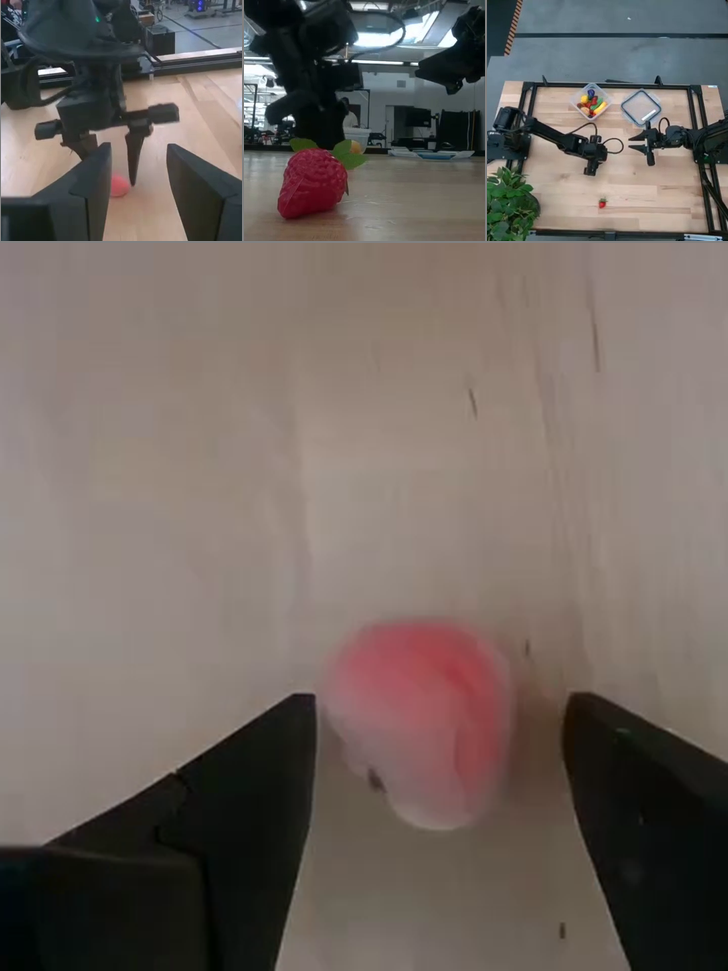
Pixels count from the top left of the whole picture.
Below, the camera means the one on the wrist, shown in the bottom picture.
teleop check: sideways distance from claw to the small pink-red toy fruit @ column 424, row 725? Roughly is fine. Use a full sentence. Answer: Measured sideways from the fingers, the position of the small pink-red toy fruit @ column 424, row 725 is 5 mm left.
What vertical offset, in the gripper frame, lies between the small pink-red toy fruit @ column 424, row 725 and the gripper's approach axis? Roughly is fine. Use a full sentence. Answer: The vertical component of the small pink-red toy fruit @ column 424, row 725's offset from the gripper axis, in the wrist image, is 7 mm up.
